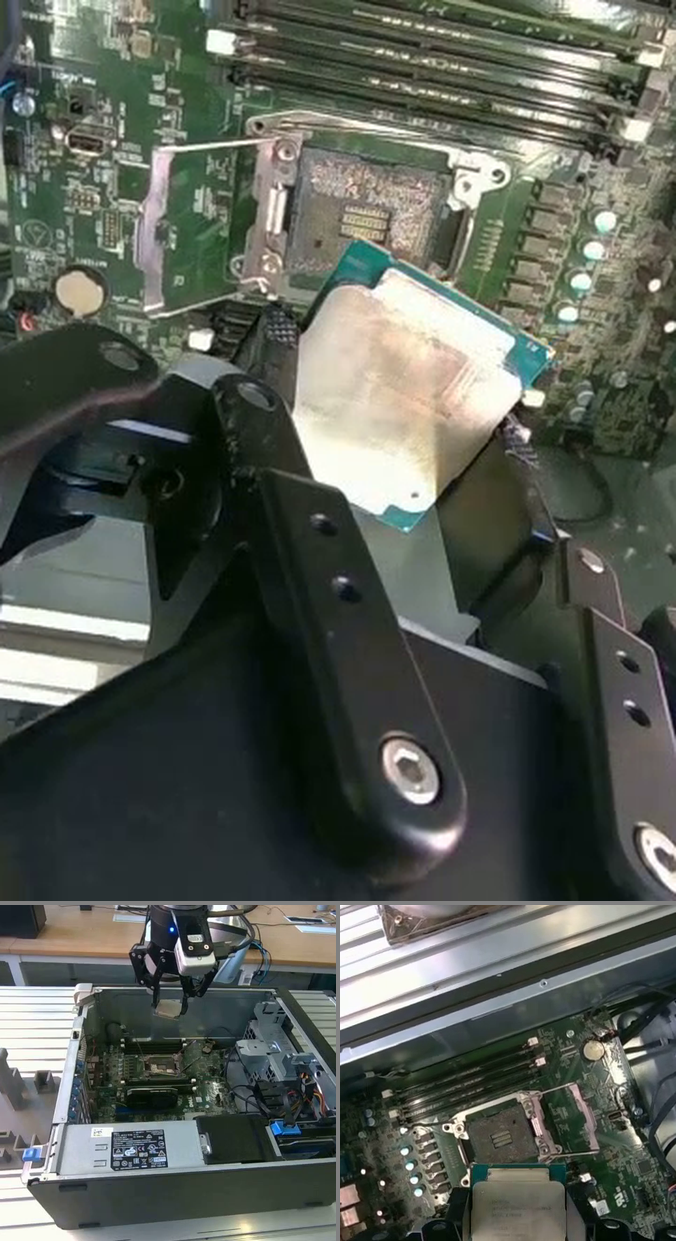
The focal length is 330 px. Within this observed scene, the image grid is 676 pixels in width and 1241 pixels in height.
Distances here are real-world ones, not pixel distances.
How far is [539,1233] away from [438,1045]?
17.0cm

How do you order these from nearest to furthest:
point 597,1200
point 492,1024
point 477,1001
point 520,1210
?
1. point 520,1210
2. point 477,1001
3. point 492,1024
4. point 597,1200

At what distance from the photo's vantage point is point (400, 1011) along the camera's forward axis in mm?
182

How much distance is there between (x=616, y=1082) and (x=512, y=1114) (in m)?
0.107

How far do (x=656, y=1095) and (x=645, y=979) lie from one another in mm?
117

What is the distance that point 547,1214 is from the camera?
0.152 meters

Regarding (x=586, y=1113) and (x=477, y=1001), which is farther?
(x=586, y=1113)

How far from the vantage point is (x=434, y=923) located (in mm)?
357

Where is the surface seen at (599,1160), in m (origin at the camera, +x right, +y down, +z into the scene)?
(0.088, 0.084, 0.324)

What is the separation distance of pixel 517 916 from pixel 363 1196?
32.9 centimetres

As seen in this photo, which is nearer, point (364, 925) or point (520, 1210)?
point (520, 1210)

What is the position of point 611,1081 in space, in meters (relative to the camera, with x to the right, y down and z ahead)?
(0.102, 0.008, 0.330)

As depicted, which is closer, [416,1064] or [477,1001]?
[477,1001]

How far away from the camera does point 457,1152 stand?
0.323 m

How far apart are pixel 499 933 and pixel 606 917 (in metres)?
0.119

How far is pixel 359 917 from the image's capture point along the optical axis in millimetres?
366

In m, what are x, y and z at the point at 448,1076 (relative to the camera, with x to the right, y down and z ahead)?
(-0.058, 0.004, 0.327)

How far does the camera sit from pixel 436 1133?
32.4 cm

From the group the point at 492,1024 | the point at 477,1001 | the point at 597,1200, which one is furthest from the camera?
the point at 597,1200

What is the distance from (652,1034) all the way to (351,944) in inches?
13.40

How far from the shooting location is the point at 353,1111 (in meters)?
0.326

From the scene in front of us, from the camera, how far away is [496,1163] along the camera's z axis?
32.0 cm

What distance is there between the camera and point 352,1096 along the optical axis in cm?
32.5
